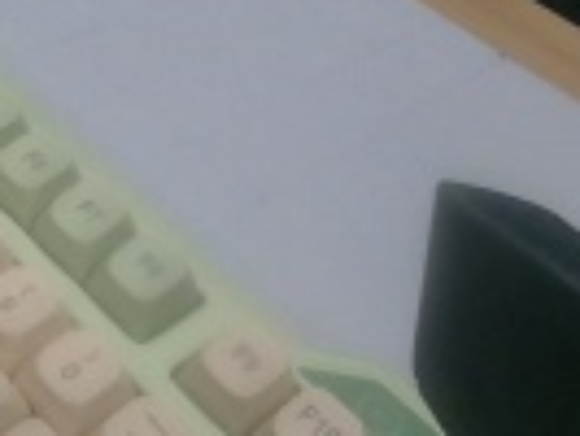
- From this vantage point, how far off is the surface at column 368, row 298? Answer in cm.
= 26.6
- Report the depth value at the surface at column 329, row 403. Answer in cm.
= 18.2
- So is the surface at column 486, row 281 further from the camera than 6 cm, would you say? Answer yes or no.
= yes
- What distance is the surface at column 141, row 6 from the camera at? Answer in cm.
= 33.3
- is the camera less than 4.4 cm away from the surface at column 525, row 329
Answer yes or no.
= no
